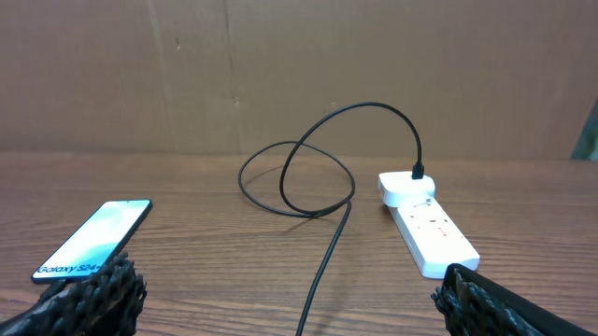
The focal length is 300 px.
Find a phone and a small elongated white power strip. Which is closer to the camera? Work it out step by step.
Phone: at (100, 237), depth ≈ 39.2 cm
Small elongated white power strip: at (439, 245), depth ≈ 33.8 cm
Depths: 33.8 < 39.2
Answer: small elongated white power strip
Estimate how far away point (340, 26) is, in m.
0.529
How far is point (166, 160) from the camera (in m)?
0.634
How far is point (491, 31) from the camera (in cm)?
50.9
